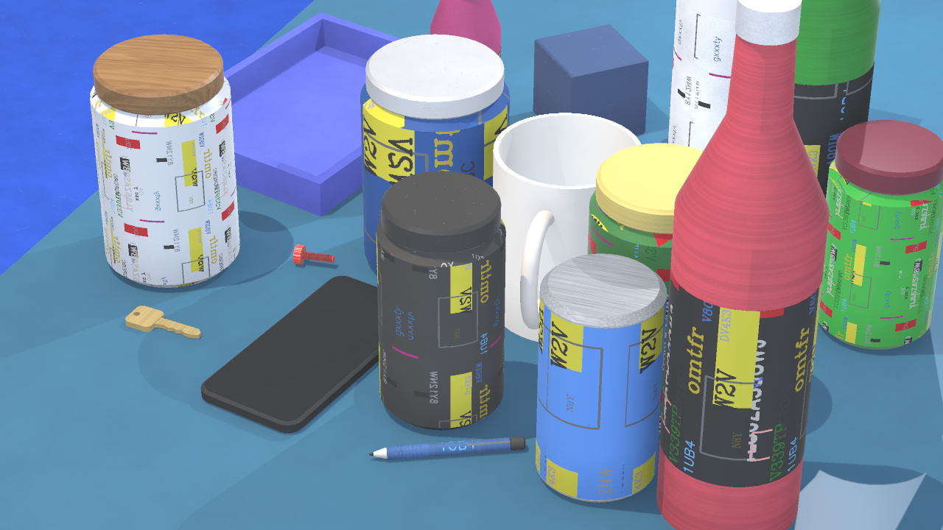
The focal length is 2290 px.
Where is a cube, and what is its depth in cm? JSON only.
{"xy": [591, 76], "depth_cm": 151.6}
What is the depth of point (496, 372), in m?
1.275
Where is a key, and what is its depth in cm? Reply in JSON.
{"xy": [157, 319], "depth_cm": 136.6}
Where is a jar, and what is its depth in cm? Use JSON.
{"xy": [165, 160], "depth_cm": 134.4}
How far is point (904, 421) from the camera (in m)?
1.291
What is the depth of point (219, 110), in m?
1.351
